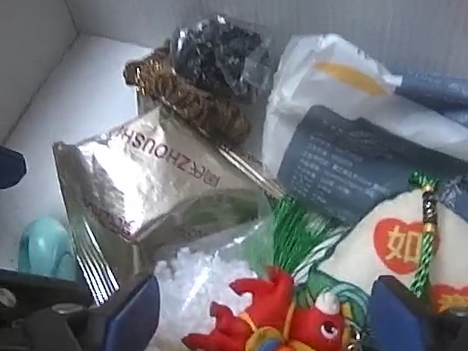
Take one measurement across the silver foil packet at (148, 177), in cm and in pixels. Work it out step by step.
Actual size ~ 5.3 cm
Edges: (123, 124), (181, 245)
Apparent size = sqrt((181 - 123)**2 + (245 - 124)**2) = 134 px
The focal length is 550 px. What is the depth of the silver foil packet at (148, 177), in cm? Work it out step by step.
Depth = focal length * actual size / apparent size = 550 * 5.3 / 134 = 21.8 cm
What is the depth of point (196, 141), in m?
0.222
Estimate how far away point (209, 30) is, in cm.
25.0
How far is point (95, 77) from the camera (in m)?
0.293
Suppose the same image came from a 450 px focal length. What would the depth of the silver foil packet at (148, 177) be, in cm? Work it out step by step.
Depth = focal length * actual size / apparent size = 450 * 5.3 / 134 = 17.8 cm
